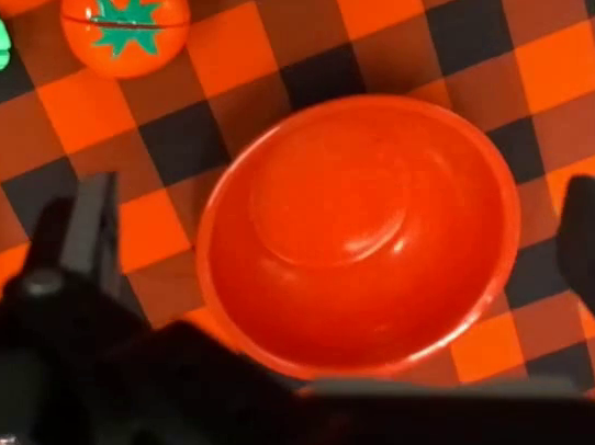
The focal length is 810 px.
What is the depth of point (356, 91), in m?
0.425
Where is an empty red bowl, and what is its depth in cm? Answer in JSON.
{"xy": [366, 240], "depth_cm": 45.5}
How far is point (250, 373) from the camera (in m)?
0.091
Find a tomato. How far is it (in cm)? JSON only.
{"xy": [125, 16], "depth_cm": 36.2}
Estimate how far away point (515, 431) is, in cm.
9.1
